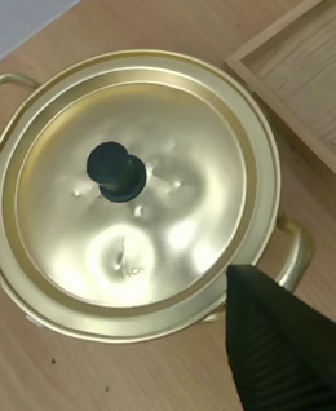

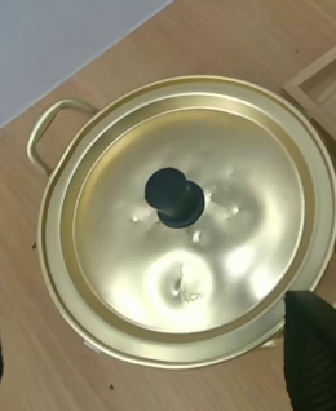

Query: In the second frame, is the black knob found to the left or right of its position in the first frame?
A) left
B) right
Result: B
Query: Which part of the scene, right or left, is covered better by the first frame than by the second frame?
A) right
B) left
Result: A
